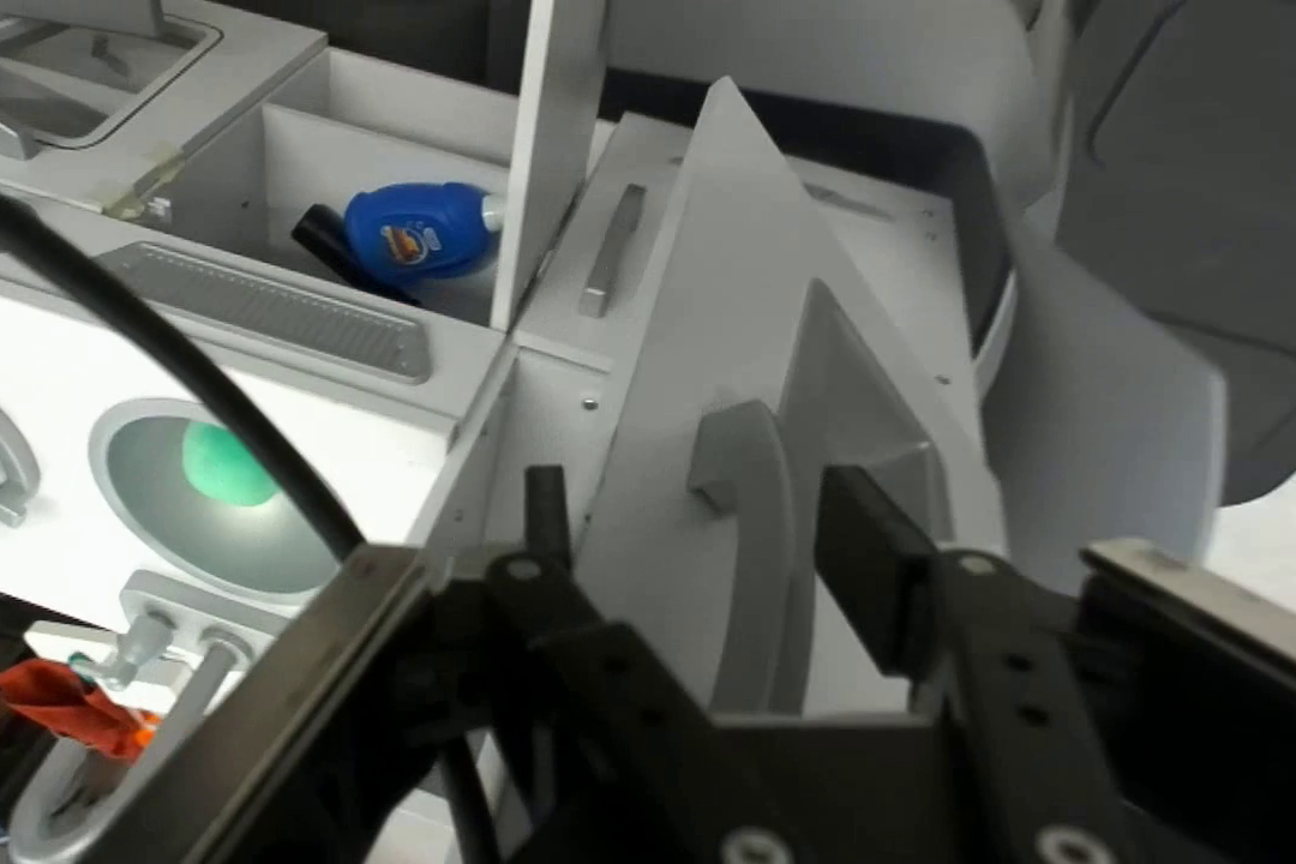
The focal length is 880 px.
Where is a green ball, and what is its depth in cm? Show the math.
Position in the image: (221, 469)
Opposite edges: (185, 433), (257, 505)
Size in pixels = √((257 − 185)² + (505 − 433)²) = 102 px
True size ≈ 5.5 cm
Distance = focal length × true size / size in pixels = 880 × 5.5 / 102 = 47.5 cm
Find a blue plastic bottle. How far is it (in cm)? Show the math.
Position in the image: (424, 226)
Opposite edges: (416, 183), (436, 277)
Size in pixels = √((436 − 416)² + (277 − 183)²) = 96 px
True size ≈ 6.3 cm
Distance = focal length × true size / size in pixels = 880 × 6.3 / 96 = 57.8 cm
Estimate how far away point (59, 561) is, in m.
0.577
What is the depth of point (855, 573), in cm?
15.3
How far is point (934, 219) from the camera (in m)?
0.613
